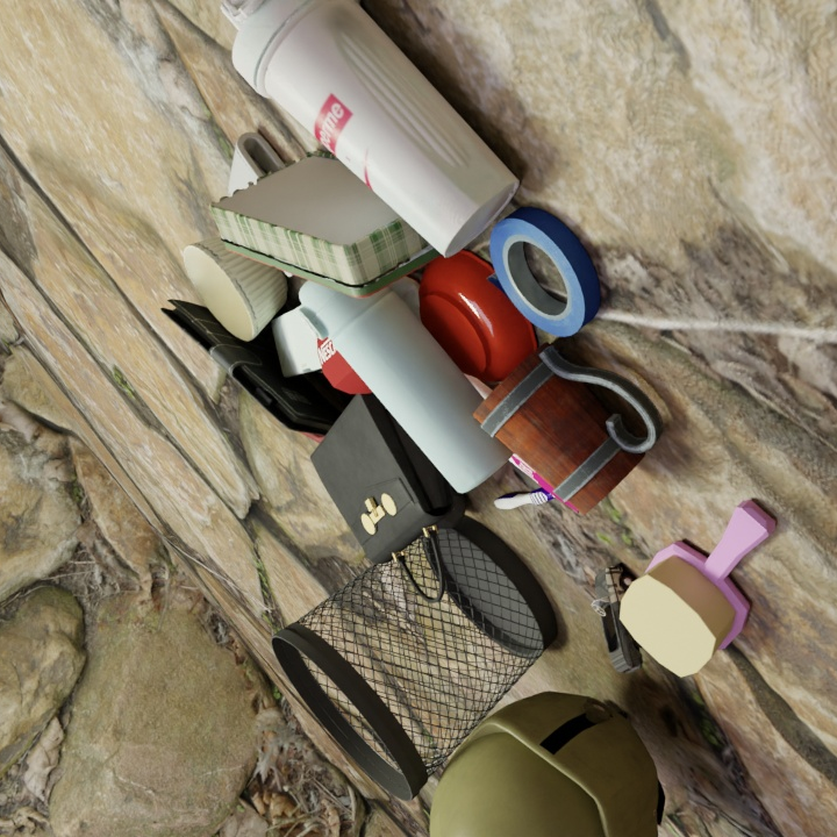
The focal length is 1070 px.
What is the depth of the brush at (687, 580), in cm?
82.3
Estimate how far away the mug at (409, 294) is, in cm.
93.3
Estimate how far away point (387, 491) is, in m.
1.002
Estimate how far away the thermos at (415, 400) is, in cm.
84.7
